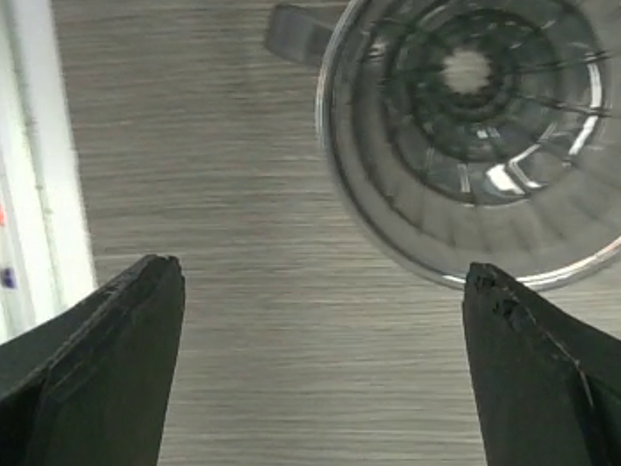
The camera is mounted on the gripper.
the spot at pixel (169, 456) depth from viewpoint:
334 millimetres
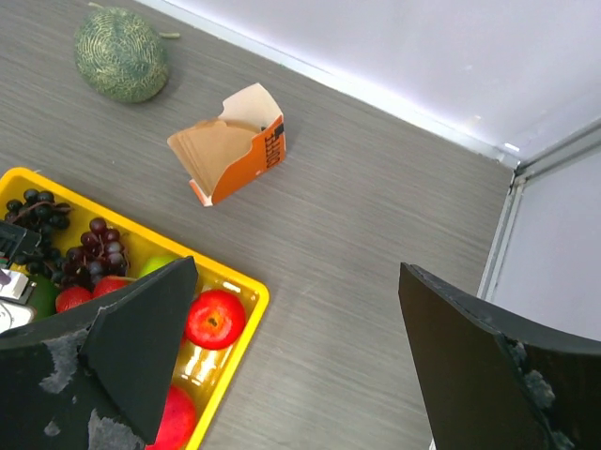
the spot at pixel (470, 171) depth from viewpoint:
601 millimetres
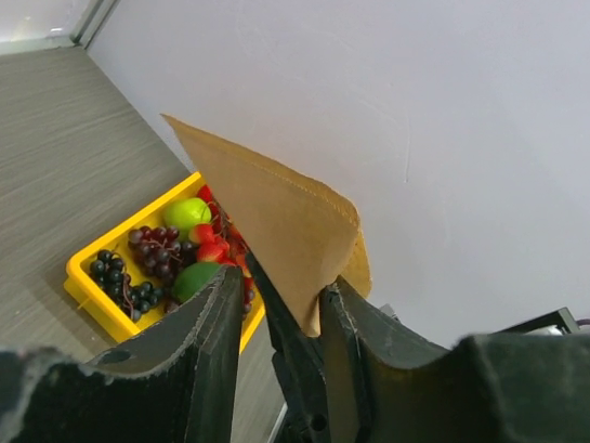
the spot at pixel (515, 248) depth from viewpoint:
743 millimetres
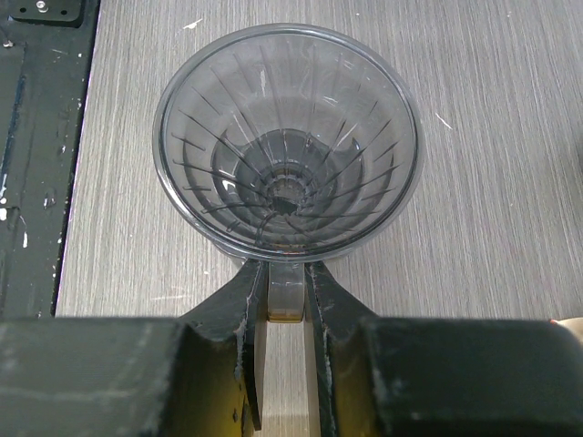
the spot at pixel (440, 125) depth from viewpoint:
382 millimetres
